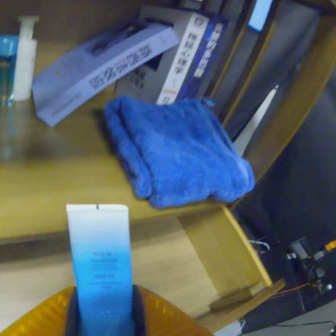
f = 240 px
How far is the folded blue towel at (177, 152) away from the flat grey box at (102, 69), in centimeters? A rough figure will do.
approx 17 centimeters
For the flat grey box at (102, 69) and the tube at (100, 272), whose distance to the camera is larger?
That's the flat grey box.
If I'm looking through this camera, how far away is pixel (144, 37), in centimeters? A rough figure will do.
I'd estimate 31 centimeters.
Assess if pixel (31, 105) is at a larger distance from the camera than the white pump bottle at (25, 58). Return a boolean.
true
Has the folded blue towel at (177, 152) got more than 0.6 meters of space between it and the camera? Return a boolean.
false
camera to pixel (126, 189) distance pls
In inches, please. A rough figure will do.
I'd estimate 11 inches.
